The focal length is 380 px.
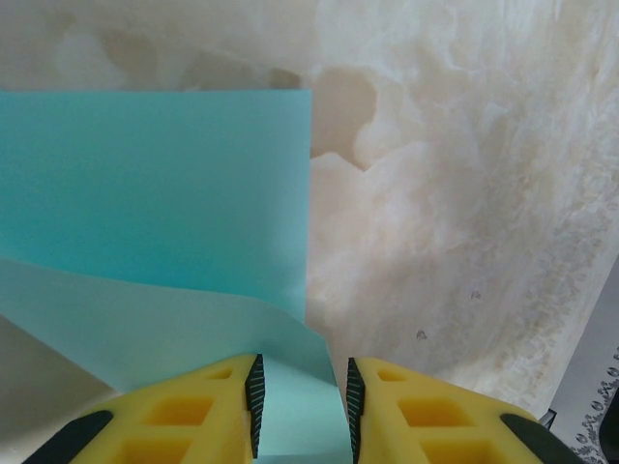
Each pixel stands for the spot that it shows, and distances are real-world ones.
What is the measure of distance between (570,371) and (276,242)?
681mm

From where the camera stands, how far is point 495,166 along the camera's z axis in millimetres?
183

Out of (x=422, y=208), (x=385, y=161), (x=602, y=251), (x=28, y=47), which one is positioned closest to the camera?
(x=28, y=47)

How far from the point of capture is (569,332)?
46.3 cm

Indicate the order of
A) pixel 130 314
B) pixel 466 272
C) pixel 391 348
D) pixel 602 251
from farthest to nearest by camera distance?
pixel 602 251
pixel 466 272
pixel 391 348
pixel 130 314

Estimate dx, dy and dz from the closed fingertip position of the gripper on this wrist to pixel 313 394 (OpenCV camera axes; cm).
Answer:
(0.3, 1.6, 2.5)

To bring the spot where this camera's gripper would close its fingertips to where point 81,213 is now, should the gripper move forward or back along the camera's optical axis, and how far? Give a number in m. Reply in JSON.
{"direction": "back", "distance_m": 0.021}

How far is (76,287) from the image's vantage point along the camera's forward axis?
77mm

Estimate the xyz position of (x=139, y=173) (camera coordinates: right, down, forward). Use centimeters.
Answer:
(-3.3, -1.3, 7.7)

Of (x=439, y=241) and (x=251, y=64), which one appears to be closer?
(x=251, y=64)

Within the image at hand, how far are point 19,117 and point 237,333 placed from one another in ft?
0.213

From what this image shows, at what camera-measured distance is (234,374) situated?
0.258 feet

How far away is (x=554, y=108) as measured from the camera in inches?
8.15

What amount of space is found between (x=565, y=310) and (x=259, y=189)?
1.422 feet

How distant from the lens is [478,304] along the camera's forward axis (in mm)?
228

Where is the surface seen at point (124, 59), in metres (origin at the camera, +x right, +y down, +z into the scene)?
(-0.033, -0.033, 0.070)

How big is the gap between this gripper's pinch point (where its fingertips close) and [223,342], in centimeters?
2.2

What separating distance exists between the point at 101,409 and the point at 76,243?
0.031 metres

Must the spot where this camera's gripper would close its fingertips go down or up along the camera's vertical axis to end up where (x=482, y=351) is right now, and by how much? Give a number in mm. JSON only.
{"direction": "down", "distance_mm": 47}

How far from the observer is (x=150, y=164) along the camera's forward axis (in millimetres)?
77

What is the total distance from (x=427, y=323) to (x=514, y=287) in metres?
0.111

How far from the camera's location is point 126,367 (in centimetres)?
8.9

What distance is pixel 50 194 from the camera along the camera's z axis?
0.226 feet

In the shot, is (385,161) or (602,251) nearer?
(385,161)

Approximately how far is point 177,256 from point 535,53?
0.596ft

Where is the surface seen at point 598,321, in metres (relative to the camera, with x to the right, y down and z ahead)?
(0.447, 0.131, 0.570)

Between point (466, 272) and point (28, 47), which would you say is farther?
point (466, 272)
